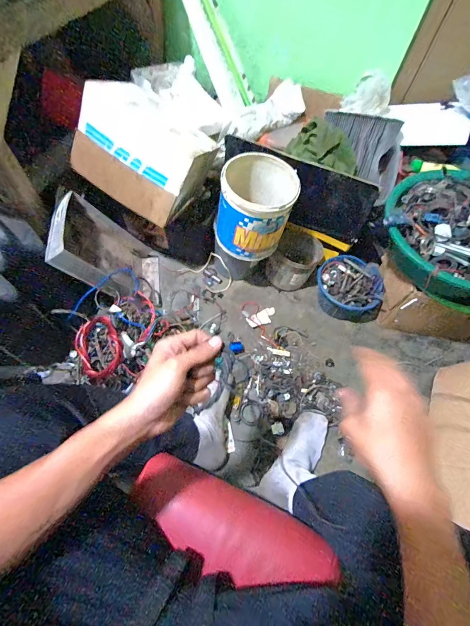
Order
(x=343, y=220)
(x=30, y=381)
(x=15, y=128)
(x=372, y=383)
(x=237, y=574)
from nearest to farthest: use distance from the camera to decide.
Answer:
(x=372, y=383), (x=237, y=574), (x=15, y=128), (x=30, y=381), (x=343, y=220)

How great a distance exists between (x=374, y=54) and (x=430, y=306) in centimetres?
71.7

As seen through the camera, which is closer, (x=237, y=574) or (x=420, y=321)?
(x=237, y=574)

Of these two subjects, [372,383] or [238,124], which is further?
[238,124]

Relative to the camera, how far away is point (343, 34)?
0.842 m

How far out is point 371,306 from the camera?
2.901ft

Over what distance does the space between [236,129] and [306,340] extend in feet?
2.166

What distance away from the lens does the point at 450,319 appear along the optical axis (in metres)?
0.869

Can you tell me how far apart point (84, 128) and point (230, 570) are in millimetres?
891

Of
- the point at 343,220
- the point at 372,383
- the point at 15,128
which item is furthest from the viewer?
the point at 343,220

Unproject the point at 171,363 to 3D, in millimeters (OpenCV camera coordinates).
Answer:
(-66, 52, 317)

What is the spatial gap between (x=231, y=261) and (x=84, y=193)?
0.457 meters

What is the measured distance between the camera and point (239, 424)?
77.5 centimetres

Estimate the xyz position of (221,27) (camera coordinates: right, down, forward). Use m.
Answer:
(-0.035, -0.774, 0.829)

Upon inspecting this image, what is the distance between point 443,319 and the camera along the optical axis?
876mm

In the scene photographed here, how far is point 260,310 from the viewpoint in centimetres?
94.6

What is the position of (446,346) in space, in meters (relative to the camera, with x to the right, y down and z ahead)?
(0.615, 0.098, 0.890)

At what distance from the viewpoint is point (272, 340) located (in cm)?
89.3

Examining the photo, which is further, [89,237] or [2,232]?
[89,237]

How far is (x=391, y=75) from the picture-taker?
0.863m

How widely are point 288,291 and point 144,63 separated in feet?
2.604

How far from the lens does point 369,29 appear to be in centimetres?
81.6

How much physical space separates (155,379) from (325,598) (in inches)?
13.75
